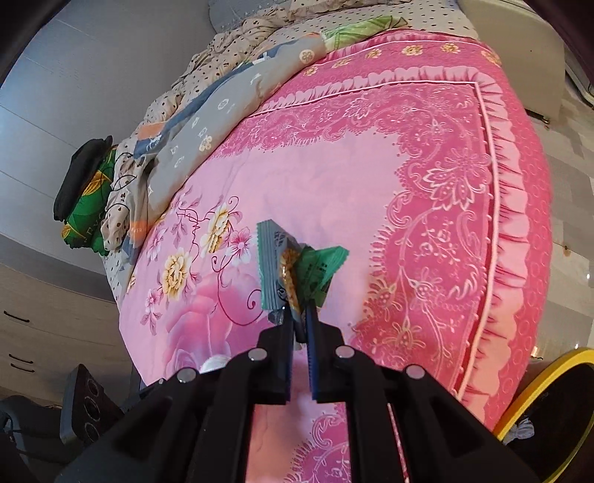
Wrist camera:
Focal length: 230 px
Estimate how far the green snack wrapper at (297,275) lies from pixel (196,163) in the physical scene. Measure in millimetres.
550
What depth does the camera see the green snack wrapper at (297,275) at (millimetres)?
126
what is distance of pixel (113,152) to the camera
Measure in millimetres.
878
